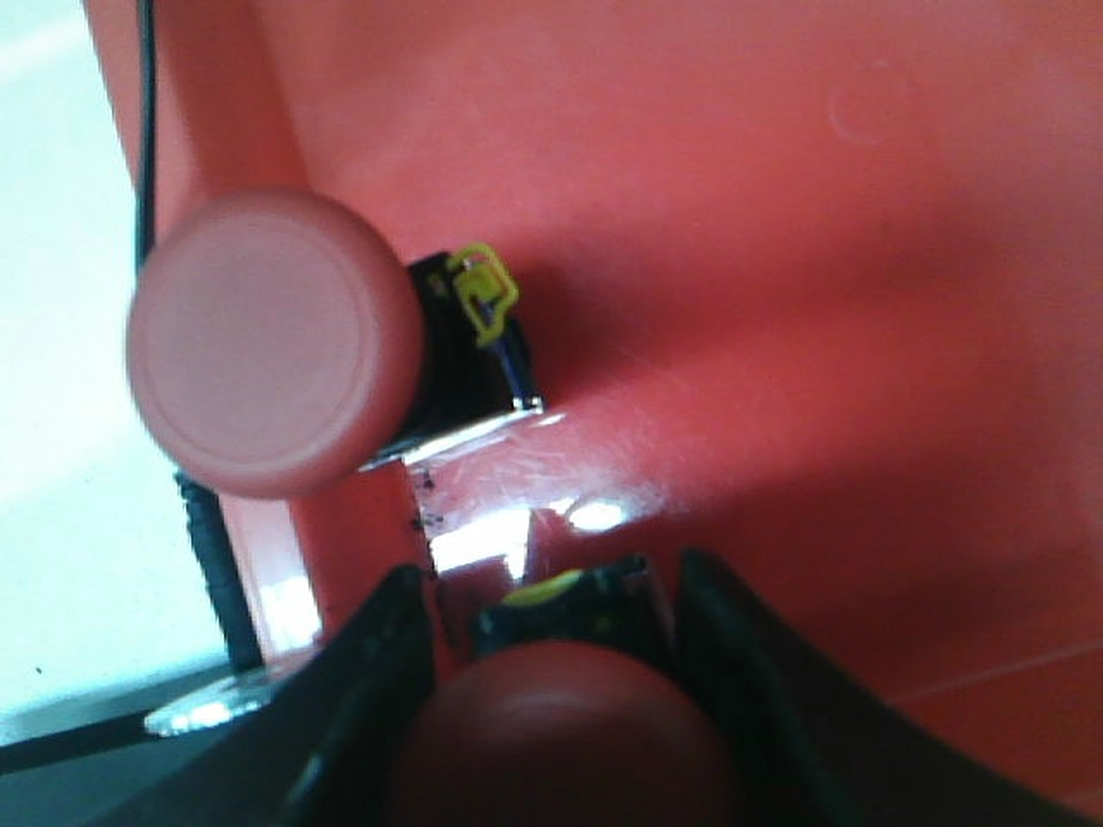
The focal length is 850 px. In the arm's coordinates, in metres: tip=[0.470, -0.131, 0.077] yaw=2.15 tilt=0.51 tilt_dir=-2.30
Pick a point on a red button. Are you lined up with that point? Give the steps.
Red button: at (562, 741)
Spot straight below the gripper: (567, 626)
Gap right in the image ≈ 0.002 m
Gap up in the image ≈ -0.007 m
Image right, in the arm's axes = (cos(yaw), sin(yaw)) = (cos(2.15), sin(2.15)) = (-0.547, 0.837)
Image up, in the arm's axes = (-sin(yaw), cos(yaw)) = (-0.837, -0.547)
Move = gap right × image right + gap up × image up = 0.002 × (-0.547, 0.837) + (-0.007) × (-0.837, -0.547) = (0.005, 0.006) m
New position = tip + move = (0.470, -0.131) + (0.005, 0.006) = (0.475, -0.125) m
Length of the move = √(0.005² + 0.006²) = 0.008 m
Lined up (within 0.02 m)? 0.008 < 0.02, so yes
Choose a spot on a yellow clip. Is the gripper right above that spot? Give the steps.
Yellow clip: at (481, 293)
Spot straight below the gripper: (567, 626)
Gap right in the image ≈ -0.015 m
Gap up in the image ≈ 0.052 m
Image right, in the arm's axes = (cos(yaw), sin(yaw)) = (cos(2.15), sin(2.15)) = (-0.547, 0.837)
Image up, in the arm's axes = (-sin(yaw), cos(yaw)) = (-0.837, -0.547)
Move = gap right × image right + gap up × image up = -0.015 × (-0.547, 0.837) + 0.052 × (-0.837, -0.547) = (-0.035, -0.041) m
New position = tip + move = (0.470, -0.131) + (-0.035, -0.041) = (0.435, -0.172) m
Length of the move = √((-0.035)² + (-0.041)²) = 0.054 m
Lined up (within 0.02 m)? 0.054 ≥ 0.02, so no
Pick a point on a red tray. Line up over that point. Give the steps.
Red tray: at (826, 259)
Spot straight below the gripper: (567, 626)
Gap right in the image ≈ 0.046 m
Gap up in the image ≈ 0.063 m
Image right, in the arm's axes = (cos(yaw), sin(yaw)) = (cos(2.15), sin(2.15)) = (-0.547, 0.837)
Image up, in the arm's axes = (-sin(yaw), cos(yaw)) = (-0.837, -0.547)
Move = gap right × image right + gap up × image up = 0.046 × (-0.547, 0.837) + 0.063 × (-0.837, -0.547) = (-0.078, 0.004) m
New position = tip + move = (0.470, -0.131) + (-0.078, 0.004) = (0.392, -0.127) m
Length of the move = √((-0.078)² + 0.004²) = 0.078 m
Lined up before moving (within 0.02 m)? 0.078 ≥ 0.02, so no
